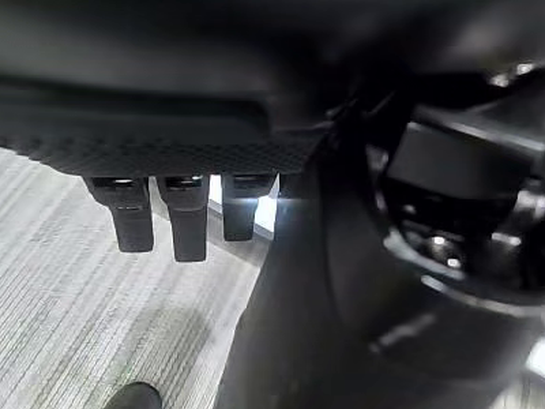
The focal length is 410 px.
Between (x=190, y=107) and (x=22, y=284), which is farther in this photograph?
(x=22, y=284)

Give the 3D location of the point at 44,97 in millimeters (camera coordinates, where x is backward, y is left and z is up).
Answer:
(-59, 34, 16)

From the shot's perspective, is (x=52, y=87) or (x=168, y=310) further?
(x=168, y=310)

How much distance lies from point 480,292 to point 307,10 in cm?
4.0

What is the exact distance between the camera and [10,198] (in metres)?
0.58

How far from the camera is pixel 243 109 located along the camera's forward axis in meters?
0.07

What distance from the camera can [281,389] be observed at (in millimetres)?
78

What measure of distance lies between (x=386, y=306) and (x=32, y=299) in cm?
60.9

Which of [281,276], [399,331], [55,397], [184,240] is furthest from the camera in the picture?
[55,397]

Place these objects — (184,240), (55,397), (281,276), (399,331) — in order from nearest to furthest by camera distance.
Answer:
(399,331), (281,276), (184,240), (55,397)

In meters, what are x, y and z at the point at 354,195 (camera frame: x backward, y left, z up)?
(-0.063, -0.012, 0.001)

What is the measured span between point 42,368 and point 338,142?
59.5 cm

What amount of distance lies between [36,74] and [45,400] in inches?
23.18

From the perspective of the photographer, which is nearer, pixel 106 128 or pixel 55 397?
pixel 106 128

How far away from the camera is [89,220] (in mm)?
596

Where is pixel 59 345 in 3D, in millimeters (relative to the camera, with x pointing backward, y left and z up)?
(-531, 290, -192)

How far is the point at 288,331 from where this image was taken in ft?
0.24

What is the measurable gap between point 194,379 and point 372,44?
0.58 metres

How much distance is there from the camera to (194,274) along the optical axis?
607mm

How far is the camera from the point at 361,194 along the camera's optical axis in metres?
0.06

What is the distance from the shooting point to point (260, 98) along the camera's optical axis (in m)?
0.07

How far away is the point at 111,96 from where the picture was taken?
0.200 ft
